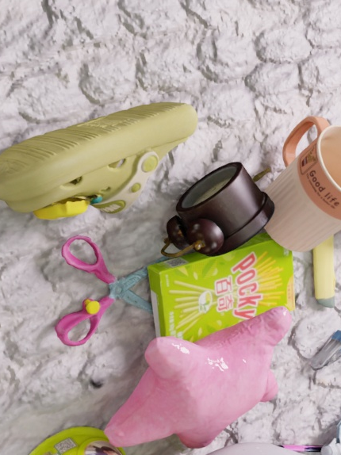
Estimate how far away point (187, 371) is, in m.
0.657
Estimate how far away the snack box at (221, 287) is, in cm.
72.3
